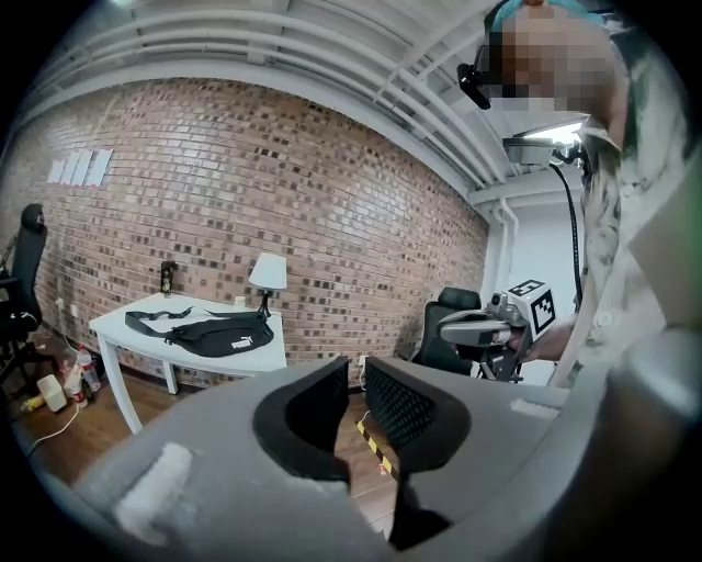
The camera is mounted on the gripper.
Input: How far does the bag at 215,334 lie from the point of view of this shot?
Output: 18.7 in
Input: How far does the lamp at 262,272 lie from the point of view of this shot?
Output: 31.7 in
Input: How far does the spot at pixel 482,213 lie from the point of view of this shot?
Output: 77.6 in
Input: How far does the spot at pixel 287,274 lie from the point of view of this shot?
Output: 40.6 in
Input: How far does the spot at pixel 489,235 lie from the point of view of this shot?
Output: 83.8 in
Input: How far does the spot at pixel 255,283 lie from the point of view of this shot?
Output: 31.0 in
